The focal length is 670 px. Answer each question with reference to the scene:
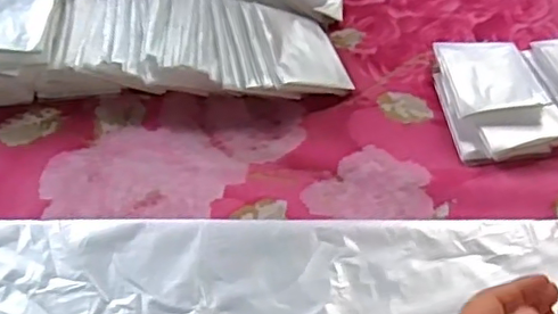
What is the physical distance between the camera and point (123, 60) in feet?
1.599

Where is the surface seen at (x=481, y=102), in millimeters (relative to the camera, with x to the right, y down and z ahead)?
(142, -38, 464)

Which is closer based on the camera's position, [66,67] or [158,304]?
[158,304]

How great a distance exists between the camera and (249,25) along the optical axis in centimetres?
50.1

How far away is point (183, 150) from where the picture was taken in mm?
477

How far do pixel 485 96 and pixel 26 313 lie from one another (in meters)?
0.335

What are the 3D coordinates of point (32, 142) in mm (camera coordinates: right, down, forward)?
(-178, -10, 487)

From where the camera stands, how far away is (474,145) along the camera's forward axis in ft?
1.514

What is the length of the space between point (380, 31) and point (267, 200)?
187 mm

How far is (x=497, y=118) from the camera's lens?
0.465 meters

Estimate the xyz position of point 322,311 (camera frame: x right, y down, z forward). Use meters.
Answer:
(0.026, 0.092, 0.394)

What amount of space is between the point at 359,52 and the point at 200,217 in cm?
19.0

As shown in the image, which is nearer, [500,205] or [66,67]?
[500,205]

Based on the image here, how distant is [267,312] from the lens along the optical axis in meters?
0.392

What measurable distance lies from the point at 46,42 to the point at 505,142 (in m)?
0.340

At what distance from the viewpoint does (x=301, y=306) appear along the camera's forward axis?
395mm

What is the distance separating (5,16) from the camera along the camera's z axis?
1.649 feet

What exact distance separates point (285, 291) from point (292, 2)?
0.242 meters

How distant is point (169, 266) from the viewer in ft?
1.370

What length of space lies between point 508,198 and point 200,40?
0.245 m

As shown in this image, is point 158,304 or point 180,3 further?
point 180,3
